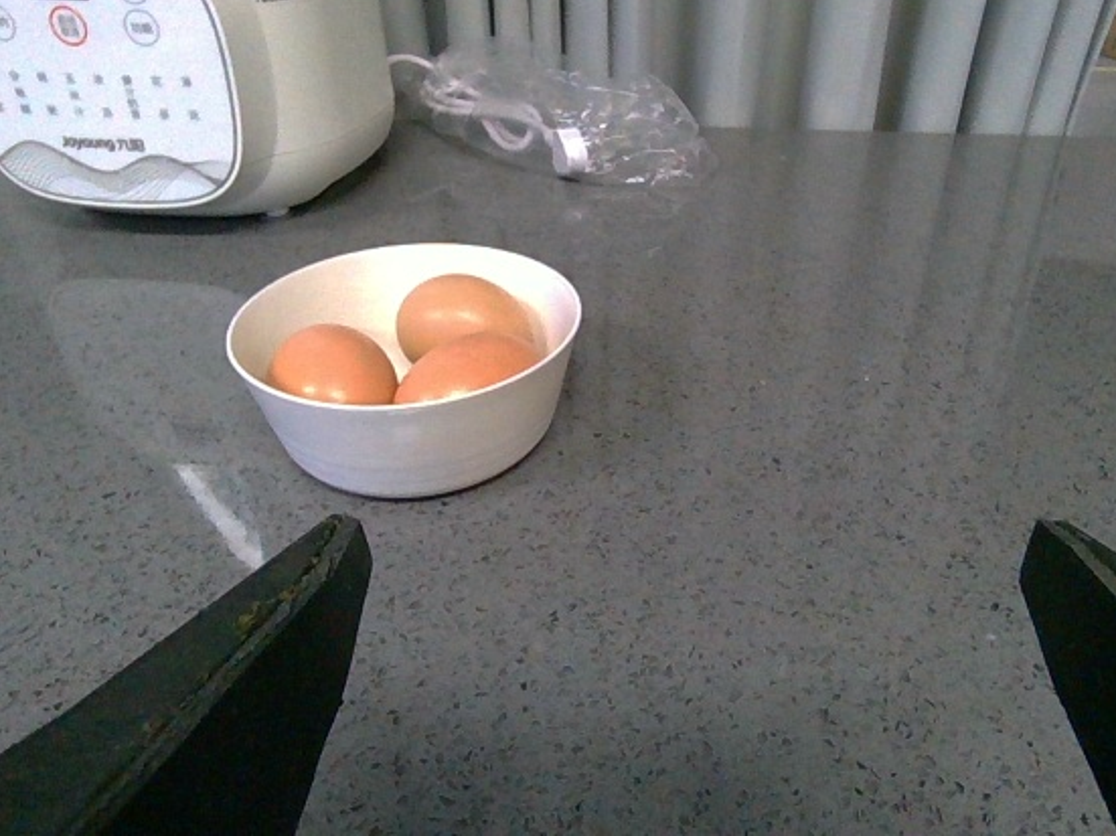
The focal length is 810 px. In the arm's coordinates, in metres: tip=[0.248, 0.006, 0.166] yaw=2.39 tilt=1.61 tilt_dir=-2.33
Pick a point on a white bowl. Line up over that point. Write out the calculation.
White bowl: at (440, 446)
Where the gripper would land: below the picture
Offset right in the picture: about -0.062 m
Offset up in the picture: about 0.124 m
Picture right, in the arm's axes = (cos(yaw), sin(yaw)) = (cos(2.39), sin(2.39)) = (-0.731, 0.683)
Picture up, in the arm's axes = (-sin(yaw), cos(yaw)) = (-0.683, -0.731)
Move = offset right * picture right + offset up * picture up = -0.062 * (-0.731, 0.683) + 0.124 * (-0.683, -0.731) = (-0.039, -0.133) m
Target = tip + move = (0.248, 0.006) + (-0.039, -0.133) = (0.209, -0.127) m
Length of the move = sqrt((-0.039)^2 + (-0.133)^2) = 0.139 m
Lined up already (within 0.02 m)? 0.139 >= 0.02, so no
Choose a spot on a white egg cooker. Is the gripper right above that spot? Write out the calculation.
White egg cooker: at (175, 31)
Where the gripper would land: below the picture
Offset right in the picture: about -0.219 m
Offset up in the picture: about 0.335 m
Picture right, in the arm's axes = (cos(yaw), sin(yaw)) = (cos(2.39), sin(2.39)) = (-0.731, 0.683)
Picture up, in the arm's axes = (-sin(yaw), cos(yaw)) = (-0.683, -0.731)
Move = offset right * picture right + offset up * picture up = -0.219 * (-0.731, 0.683) + 0.335 * (-0.683, -0.731) = (-0.069, -0.394) m
Target = tip + move = (0.248, 0.006) + (-0.069, -0.394) = (0.179, -0.388) m
Length of the move = sqrt((-0.069)^2 + (-0.394)^2) = 0.400 m
Lined up (within 0.02 m)? 0.400 >= 0.02, so no
